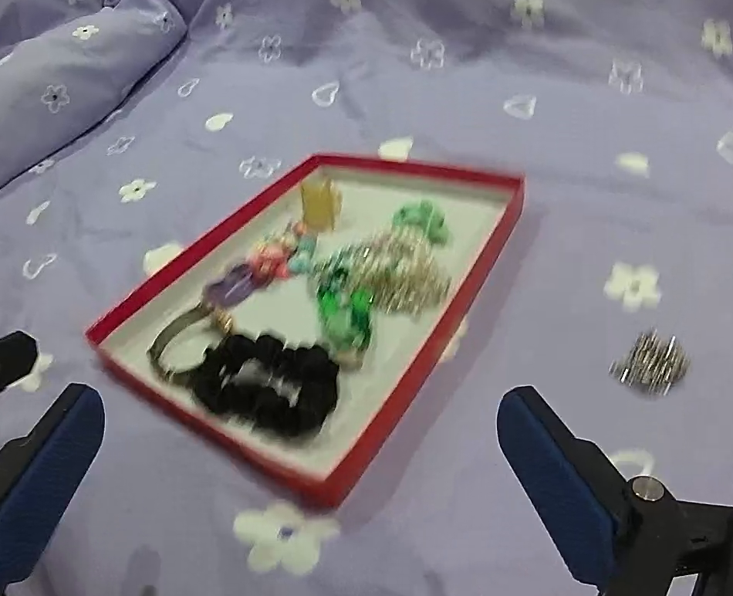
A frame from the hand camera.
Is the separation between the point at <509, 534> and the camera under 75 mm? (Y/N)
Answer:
N
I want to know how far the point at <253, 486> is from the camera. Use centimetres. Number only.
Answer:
20.9
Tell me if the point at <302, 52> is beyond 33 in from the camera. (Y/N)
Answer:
N
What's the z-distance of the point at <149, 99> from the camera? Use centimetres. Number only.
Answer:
64.6
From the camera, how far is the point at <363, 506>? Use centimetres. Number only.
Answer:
20.4
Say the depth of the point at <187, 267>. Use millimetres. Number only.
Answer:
353
